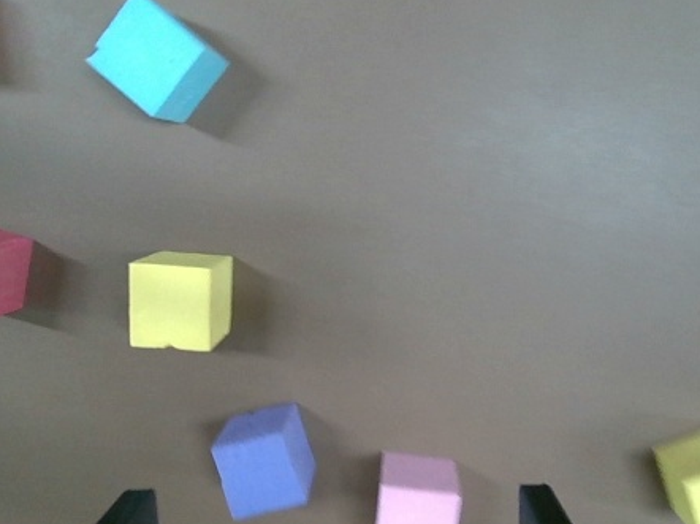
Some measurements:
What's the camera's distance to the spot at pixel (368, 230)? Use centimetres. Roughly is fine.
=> 48
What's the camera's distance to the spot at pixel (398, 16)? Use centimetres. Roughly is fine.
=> 45
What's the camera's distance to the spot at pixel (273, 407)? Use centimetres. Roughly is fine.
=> 50
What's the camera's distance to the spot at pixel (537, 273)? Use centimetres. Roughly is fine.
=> 47
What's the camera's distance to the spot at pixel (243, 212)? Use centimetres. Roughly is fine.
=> 48
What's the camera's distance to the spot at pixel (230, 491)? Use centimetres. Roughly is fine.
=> 45
